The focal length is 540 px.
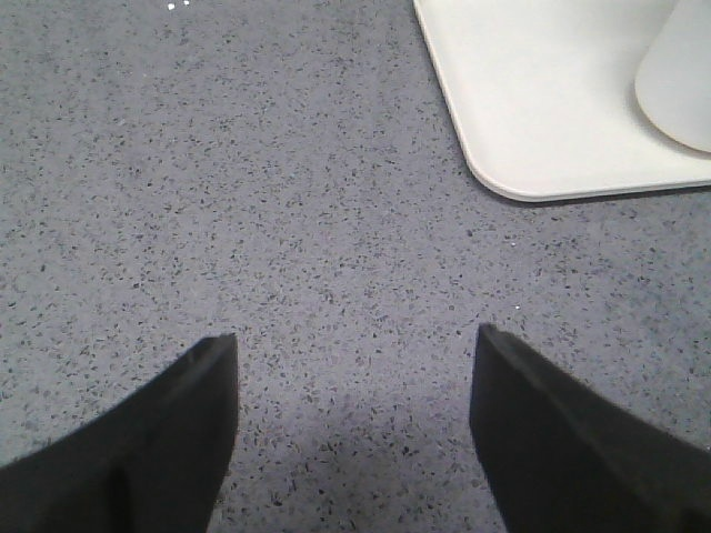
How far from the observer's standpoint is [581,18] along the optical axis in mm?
405

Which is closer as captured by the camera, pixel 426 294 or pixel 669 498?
pixel 669 498

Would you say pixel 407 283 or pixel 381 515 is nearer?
pixel 381 515

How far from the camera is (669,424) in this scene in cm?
24.4

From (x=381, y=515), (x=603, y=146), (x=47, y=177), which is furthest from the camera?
(x=603, y=146)

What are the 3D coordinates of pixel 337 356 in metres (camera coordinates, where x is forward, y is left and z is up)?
(0.254, 0.009, -0.054)

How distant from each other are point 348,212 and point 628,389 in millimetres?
162

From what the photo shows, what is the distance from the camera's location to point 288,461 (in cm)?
22.8

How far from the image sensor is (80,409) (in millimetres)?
237

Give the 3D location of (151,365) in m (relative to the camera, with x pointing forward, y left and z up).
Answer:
(0.248, 0.093, -0.056)

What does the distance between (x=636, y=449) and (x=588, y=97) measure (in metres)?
0.33

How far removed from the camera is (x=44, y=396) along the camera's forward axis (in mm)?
239

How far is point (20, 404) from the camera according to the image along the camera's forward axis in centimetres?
23.6

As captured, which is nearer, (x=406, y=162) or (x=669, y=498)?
(x=669, y=498)

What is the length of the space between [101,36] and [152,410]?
36.3 cm

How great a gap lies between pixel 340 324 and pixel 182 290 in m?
0.08

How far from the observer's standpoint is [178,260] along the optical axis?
27.9 centimetres

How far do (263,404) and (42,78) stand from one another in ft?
0.85

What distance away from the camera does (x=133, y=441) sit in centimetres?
7.3

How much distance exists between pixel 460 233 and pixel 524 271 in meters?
0.04

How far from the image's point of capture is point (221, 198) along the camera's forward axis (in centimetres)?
30.2

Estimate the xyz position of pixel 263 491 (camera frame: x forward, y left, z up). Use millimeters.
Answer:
(222, 37, -101)

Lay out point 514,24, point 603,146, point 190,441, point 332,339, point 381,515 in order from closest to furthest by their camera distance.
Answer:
point 190,441, point 381,515, point 332,339, point 603,146, point 514,24
